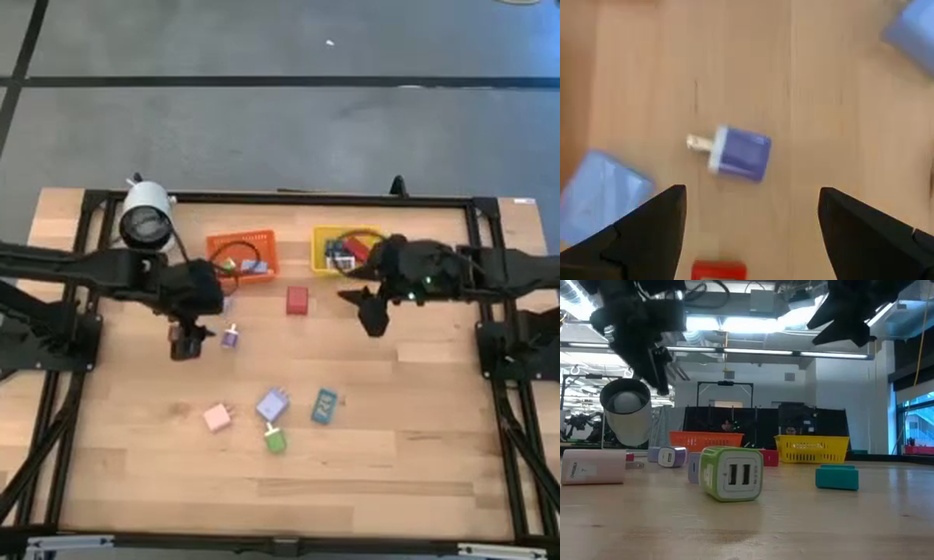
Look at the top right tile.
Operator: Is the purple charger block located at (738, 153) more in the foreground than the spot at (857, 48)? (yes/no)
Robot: yes
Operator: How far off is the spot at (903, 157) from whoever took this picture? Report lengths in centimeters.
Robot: 23.1
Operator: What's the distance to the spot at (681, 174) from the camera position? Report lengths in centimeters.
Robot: 21.8
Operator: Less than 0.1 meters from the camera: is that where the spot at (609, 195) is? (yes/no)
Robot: no
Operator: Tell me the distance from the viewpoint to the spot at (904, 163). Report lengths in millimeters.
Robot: 231
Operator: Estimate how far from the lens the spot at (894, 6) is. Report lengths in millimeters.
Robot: 246
